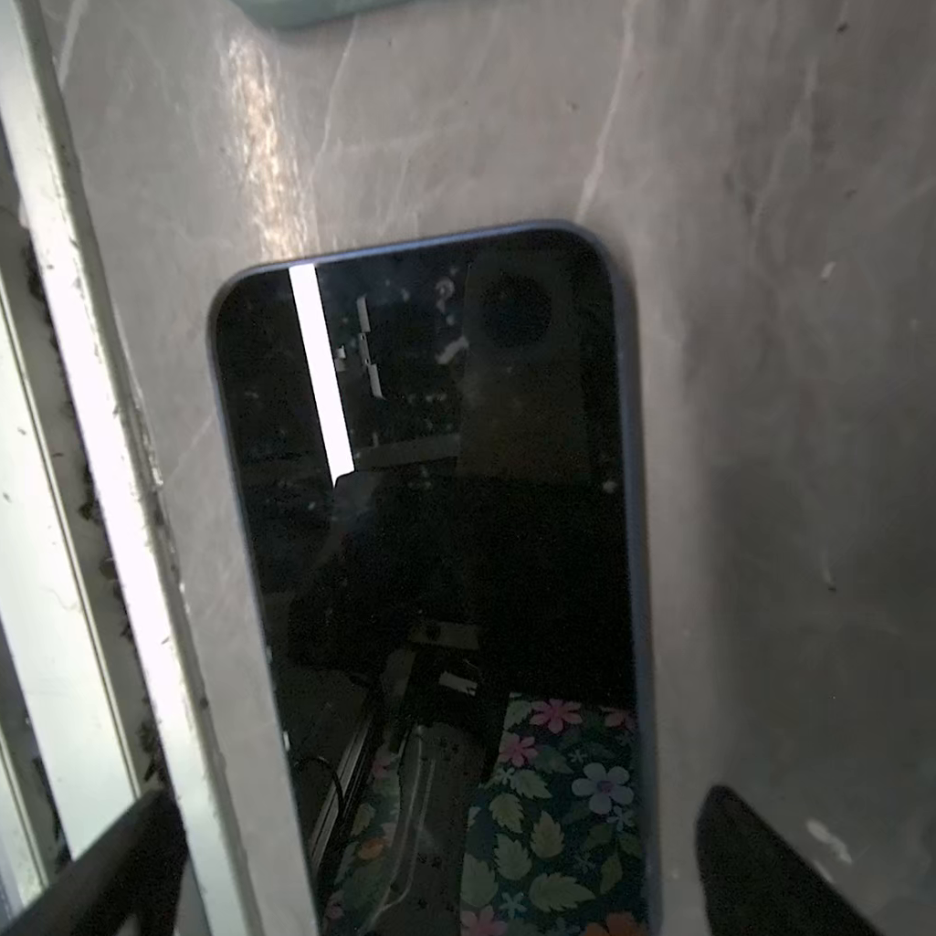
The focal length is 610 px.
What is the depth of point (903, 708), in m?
0.114
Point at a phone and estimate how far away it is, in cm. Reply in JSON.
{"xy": [423, 371], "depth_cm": 11.3}
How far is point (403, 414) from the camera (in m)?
0.115
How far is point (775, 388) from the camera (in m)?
0.106
